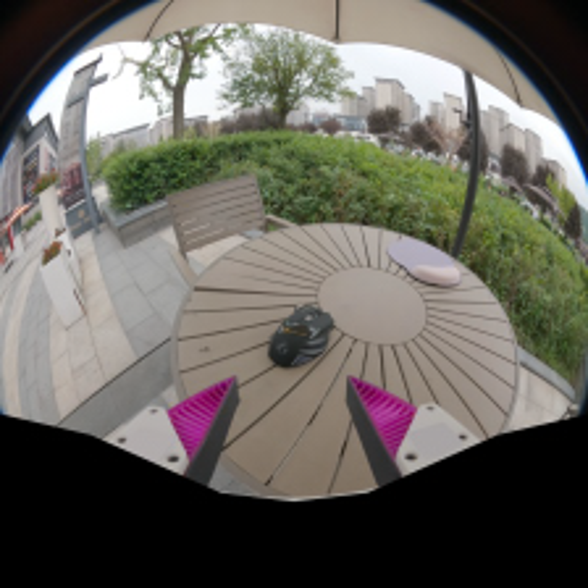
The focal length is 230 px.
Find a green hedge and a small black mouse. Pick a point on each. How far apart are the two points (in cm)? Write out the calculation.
Green hedge: at (418, 200), depth ≈ 151.8 cm
Small black mouse: at (303, 334), depth ≈ 35.0 cm
Offset in the image plane ≈ 125.4 cm
Depth offset = 151.8 - 35.0 = 116.8 cm
Total distance = √(offset in the image plane² + depth offset²) = √(125.4² + 116.8²) = 171.4 cm
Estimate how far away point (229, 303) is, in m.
0.456
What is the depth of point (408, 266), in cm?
56.7
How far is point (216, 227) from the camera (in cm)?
103.6
